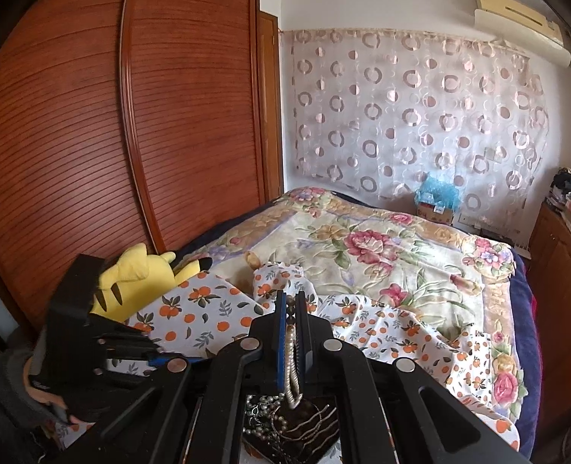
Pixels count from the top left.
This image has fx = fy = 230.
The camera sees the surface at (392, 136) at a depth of 160.3 centimeters.
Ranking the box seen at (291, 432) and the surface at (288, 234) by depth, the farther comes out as the surface at (288, 234).
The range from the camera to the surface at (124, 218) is 75.5 centimeters.
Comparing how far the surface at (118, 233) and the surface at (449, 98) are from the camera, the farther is the surface at (449, 98).
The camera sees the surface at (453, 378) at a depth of 37.5 centimeters.
